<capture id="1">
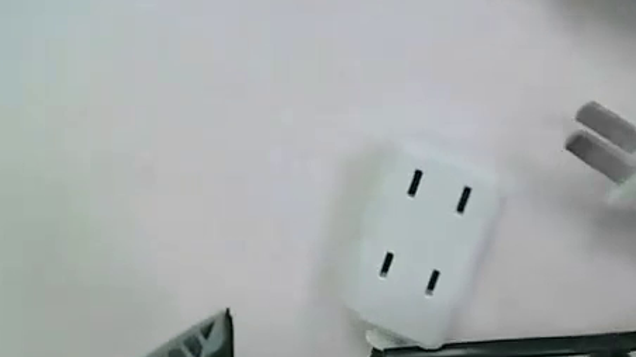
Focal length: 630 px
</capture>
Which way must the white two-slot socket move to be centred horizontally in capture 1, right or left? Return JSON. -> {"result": "left"}
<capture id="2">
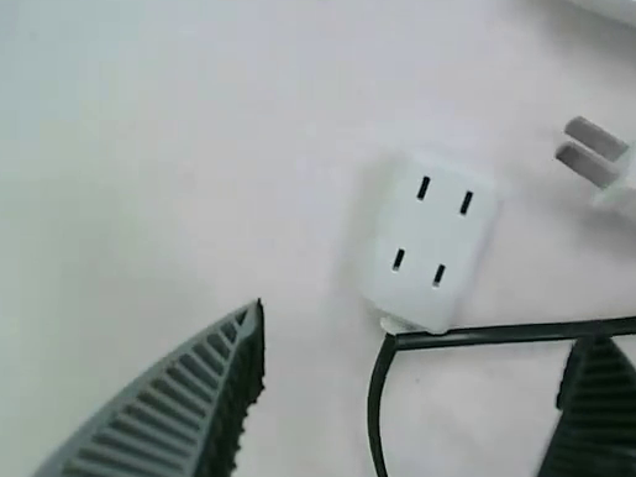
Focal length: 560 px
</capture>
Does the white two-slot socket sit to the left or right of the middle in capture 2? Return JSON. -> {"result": "right"}
